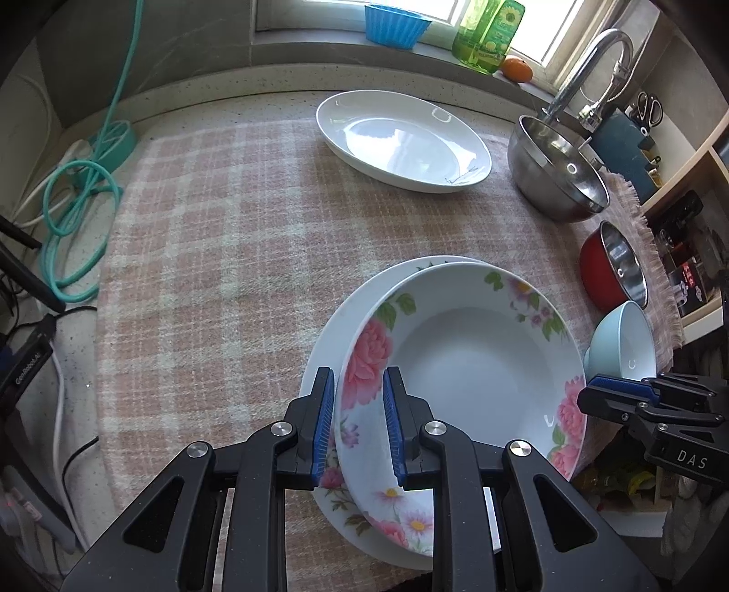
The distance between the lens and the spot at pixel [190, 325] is 155 mm.
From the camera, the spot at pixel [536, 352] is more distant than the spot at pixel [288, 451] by 96 mm.
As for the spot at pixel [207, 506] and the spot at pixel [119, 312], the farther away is the spot at pixel [119, 312].
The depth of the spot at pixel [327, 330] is 143 mm.
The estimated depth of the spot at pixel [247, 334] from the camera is 162 mm.
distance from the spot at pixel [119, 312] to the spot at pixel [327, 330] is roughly 152 mm
